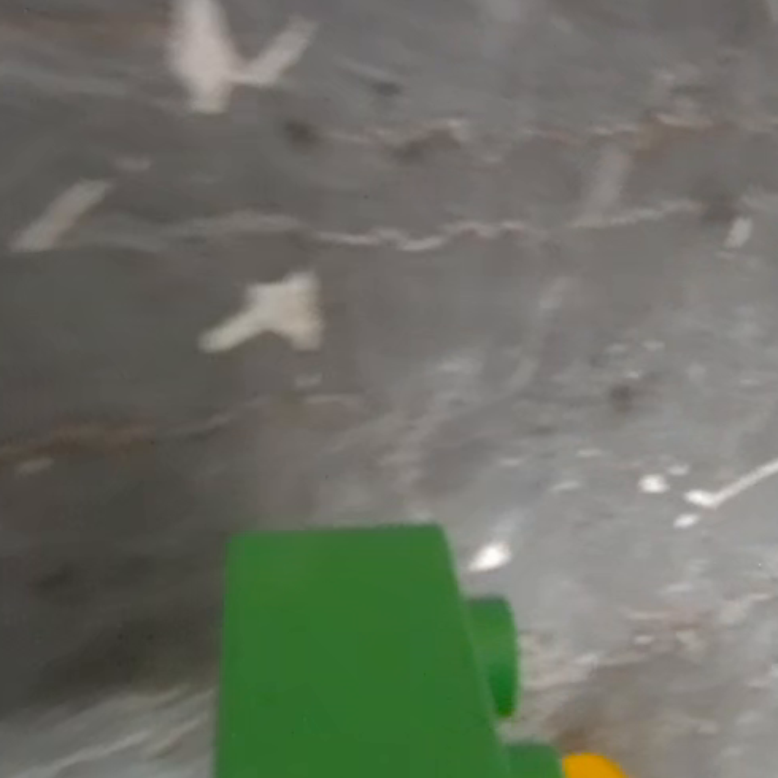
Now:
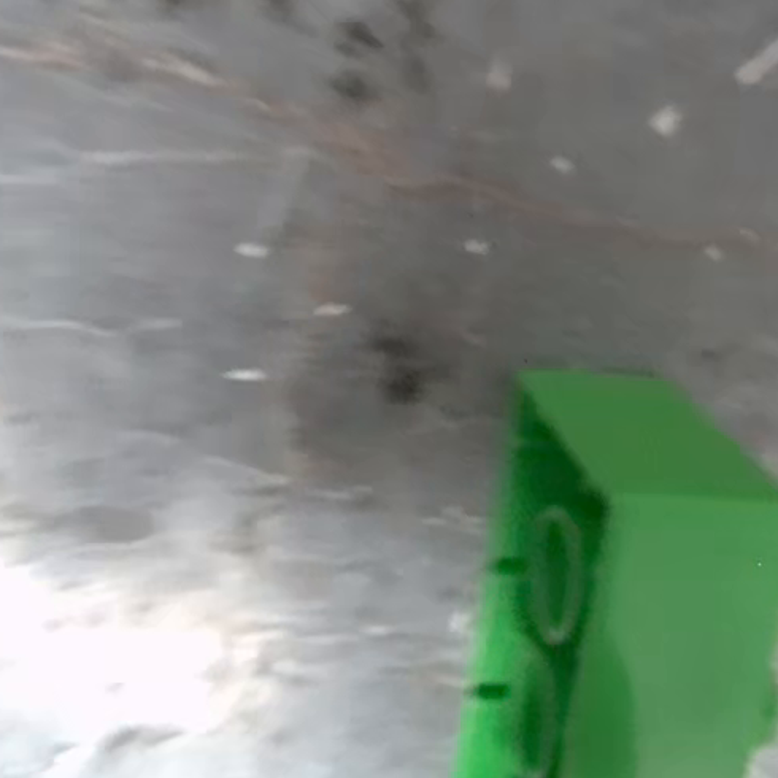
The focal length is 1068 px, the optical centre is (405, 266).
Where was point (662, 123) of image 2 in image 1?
out of view
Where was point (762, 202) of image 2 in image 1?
[89, 391]
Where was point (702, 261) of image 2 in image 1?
[16, 480]
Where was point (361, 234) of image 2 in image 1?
out of view
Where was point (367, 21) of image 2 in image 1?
out of view
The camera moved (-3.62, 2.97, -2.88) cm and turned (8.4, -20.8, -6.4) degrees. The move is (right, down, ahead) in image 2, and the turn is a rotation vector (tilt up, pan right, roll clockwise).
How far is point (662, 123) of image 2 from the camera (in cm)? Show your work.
Same point in image 1: out of view, so can't triangulate
Estimated depth ≈ 11.9 cm
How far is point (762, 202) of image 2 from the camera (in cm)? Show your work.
Same point in image 1: (89, 391)
Lens distortion: small, but non-square pixels can throw off triangulation
Estimated depth ≈ 12.4 cm
